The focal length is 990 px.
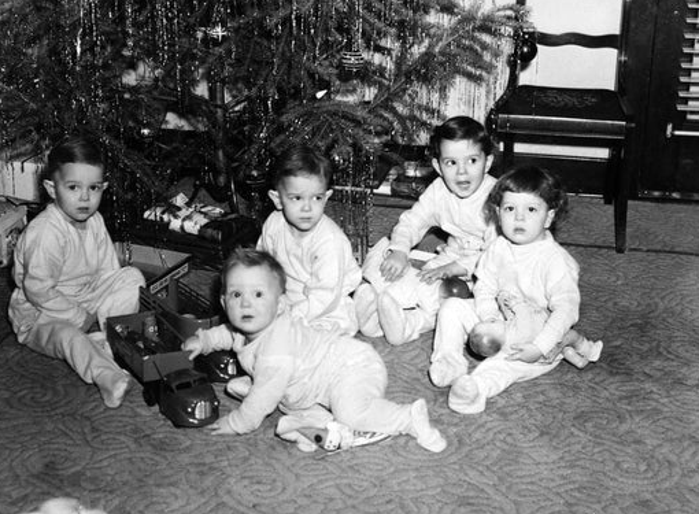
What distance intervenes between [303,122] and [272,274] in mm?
1064

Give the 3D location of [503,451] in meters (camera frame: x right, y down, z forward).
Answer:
(0.40, 0.51, 2.58)

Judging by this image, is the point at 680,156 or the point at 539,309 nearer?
the point at 539,309

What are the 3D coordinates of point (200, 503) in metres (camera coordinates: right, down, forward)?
(-0.35, 0.58, 2.33)

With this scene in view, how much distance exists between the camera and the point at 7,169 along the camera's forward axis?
14.2 ft

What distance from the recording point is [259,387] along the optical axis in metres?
2.55

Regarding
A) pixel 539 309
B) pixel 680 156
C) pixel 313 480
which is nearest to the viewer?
pixel 313 480

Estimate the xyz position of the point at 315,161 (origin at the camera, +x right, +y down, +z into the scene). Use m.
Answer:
(-0.10, -0.29, 2.99)

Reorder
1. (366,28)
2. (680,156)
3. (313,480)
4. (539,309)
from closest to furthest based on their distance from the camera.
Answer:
(313,480) → (539,309) → (366,28) → (680,156)

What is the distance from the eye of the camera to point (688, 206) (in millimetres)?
4438

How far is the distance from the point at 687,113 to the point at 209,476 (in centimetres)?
285

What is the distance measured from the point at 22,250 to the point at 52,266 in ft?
0.35

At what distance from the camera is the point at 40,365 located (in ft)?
9.86

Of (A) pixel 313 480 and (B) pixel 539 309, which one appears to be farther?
(B) pixel 539 309

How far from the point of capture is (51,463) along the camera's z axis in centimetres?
249

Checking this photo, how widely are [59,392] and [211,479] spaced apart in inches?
26.2

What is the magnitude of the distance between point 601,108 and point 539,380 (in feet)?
4.56

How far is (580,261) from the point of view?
3819 millimetres

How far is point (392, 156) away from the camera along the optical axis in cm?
391

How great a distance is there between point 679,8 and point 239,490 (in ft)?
9.52

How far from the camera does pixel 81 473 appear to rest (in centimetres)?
245

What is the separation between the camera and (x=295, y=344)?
8.58ft

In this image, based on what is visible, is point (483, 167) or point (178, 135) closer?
point (483, 167)
